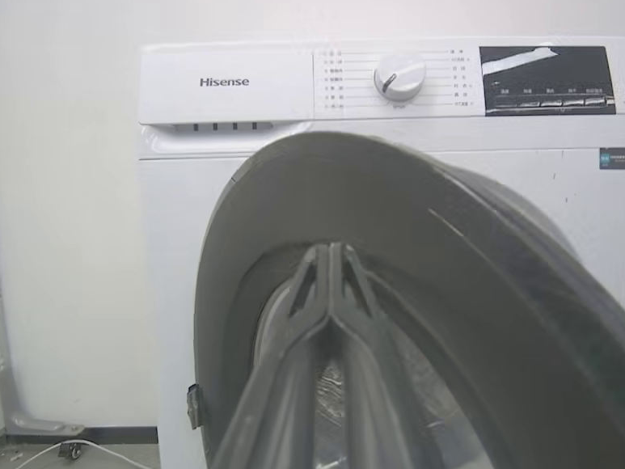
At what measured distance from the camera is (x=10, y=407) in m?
1.112

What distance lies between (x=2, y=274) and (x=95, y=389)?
39.4cm

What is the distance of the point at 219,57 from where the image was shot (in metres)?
0.455

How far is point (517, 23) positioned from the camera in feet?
3.062

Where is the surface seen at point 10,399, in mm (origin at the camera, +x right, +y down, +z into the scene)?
(-823, 452, 1113)

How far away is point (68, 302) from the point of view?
1093mm

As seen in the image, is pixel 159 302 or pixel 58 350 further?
pixel 58 350

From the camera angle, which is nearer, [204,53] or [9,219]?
[204,53]

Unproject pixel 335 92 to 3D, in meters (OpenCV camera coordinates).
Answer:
(0.025, -0.160, 0.448)

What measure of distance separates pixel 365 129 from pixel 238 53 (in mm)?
169

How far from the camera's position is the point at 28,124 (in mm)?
1034

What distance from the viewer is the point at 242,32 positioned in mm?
972

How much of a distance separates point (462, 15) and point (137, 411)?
4.422 ft

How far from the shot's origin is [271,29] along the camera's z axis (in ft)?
3.163

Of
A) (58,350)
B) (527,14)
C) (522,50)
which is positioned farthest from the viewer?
(58,350)

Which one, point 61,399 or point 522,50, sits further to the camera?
point 61,399

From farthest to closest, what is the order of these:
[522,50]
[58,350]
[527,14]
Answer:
[58,350] > [527,14] > [522,50]

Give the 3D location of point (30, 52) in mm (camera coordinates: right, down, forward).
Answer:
(-703, -455, 1008)

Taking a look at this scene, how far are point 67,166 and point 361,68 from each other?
0.905 meters

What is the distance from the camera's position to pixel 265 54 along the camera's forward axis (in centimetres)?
45.3

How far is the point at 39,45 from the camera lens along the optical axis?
1.005 meters

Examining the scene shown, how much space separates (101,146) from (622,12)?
1362 millimetres

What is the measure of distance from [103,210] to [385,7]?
87.4cm
